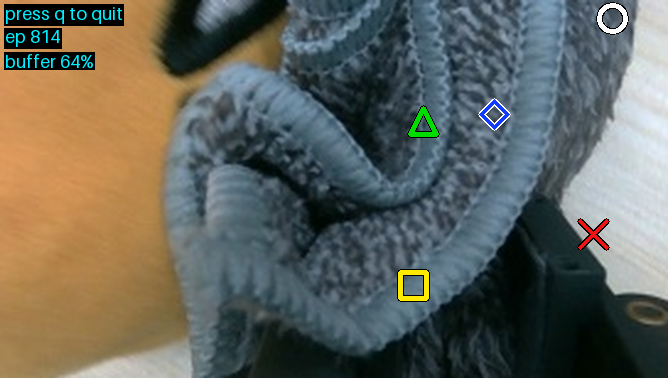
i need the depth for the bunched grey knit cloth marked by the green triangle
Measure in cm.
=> Approx. 8.3 cm
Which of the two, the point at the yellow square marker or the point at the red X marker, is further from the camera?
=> The point at the red X marker
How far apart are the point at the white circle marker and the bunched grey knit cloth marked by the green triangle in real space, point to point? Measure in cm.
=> Approx. 4.1 cm
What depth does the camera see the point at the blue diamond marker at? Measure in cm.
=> Approx. 8.2 cm
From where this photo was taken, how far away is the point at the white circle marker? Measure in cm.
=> Approx. 8.9 cm
